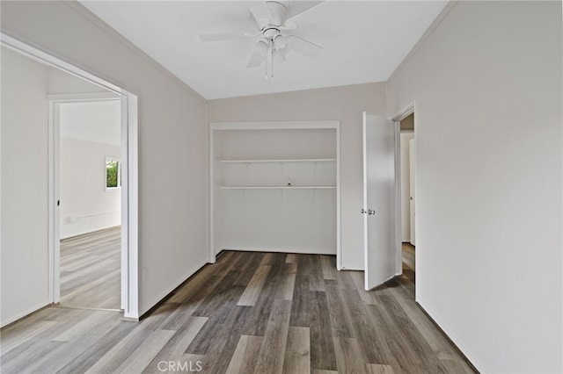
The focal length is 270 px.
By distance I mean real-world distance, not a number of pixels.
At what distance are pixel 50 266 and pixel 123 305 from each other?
0.97m

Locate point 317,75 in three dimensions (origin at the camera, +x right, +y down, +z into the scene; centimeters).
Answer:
(45, -141, 346)

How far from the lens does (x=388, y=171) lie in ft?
11.3

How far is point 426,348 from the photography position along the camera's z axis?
6.86 feet

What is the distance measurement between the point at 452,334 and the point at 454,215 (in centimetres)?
95

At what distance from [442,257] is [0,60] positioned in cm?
420

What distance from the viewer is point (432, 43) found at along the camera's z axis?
7.97 feet

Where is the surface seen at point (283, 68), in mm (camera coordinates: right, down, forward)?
(26, -1384, 3186)

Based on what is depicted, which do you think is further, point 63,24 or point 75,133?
point 75,133

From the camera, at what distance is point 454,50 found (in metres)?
2.09

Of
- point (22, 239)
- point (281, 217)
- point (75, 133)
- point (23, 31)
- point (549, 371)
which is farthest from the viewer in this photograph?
point (75, 133)

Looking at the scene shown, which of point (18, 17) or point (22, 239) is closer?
point (18, 17)

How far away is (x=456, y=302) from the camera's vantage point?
6.91ft

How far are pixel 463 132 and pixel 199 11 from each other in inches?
84.3

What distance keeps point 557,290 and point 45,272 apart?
3993 millimetres

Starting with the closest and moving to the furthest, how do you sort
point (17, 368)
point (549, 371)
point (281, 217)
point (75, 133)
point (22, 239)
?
1. point (549, 371)
2. point (17, 368)
3. point (22, 239)
4. point (281, 217)
5. point (75, 133)

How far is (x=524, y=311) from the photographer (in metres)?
1.44

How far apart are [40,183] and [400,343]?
3.64m

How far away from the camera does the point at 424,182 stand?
2.67 meters

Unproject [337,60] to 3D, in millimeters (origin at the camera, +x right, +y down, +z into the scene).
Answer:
(620, -1411, 3023)

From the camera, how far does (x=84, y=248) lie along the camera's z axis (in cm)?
507

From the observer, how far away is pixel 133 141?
8.29 ft

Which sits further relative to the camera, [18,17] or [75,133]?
[75,133]
